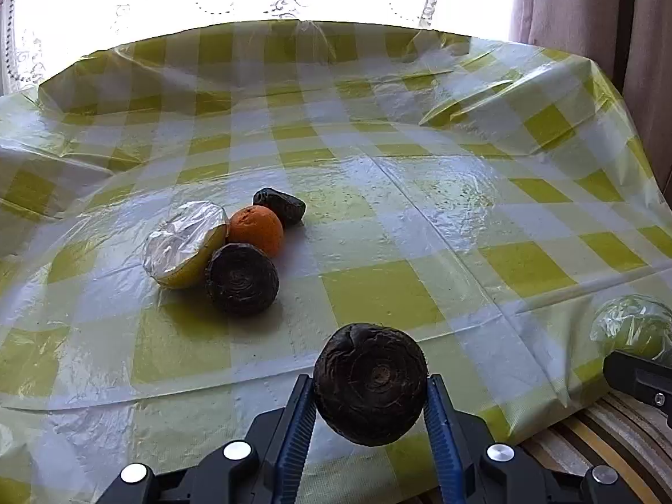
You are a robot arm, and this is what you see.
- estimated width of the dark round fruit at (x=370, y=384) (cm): 3.8
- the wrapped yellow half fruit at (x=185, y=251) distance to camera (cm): 17.1
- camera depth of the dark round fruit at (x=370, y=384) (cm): 11.2
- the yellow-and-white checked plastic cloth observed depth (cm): 29.7
